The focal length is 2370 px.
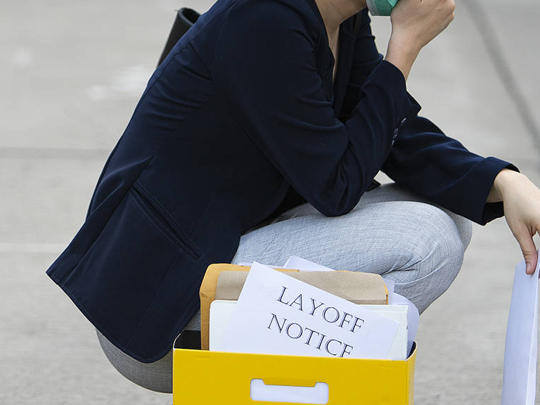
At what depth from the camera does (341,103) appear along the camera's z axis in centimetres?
526

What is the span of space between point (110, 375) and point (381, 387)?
2.19 m

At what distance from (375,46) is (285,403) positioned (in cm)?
131

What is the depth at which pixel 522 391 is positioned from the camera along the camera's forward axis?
180 inches

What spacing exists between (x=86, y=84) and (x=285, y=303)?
7546mm

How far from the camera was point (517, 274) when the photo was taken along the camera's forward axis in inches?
194

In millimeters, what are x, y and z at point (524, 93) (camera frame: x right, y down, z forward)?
(1264, -539, 11852)

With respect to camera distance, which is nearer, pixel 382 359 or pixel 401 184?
pixel 382 359

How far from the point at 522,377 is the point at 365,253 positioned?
1.42 feet

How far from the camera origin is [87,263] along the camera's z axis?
4840mm

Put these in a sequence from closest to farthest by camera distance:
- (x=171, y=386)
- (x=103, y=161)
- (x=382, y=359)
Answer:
(x=382, y=359), (x=171, y=386), (x=103, y=161)

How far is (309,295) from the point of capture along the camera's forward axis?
430cm

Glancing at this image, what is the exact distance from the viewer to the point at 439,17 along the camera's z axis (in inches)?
191

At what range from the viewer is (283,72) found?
14.9 ft

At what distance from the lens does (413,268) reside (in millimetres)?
4843

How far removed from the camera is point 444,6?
485cm

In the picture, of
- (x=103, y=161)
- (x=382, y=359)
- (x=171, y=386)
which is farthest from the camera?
(x=103, y=161)

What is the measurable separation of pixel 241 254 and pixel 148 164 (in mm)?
286

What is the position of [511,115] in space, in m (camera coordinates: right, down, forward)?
(1.13, -0.41, 11.16)

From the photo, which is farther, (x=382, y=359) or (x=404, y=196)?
(x=404, y=196)

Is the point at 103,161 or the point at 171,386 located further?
the point at 103,161

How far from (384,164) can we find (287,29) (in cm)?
90

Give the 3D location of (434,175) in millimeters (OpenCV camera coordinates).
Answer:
(363, -60, 5253)
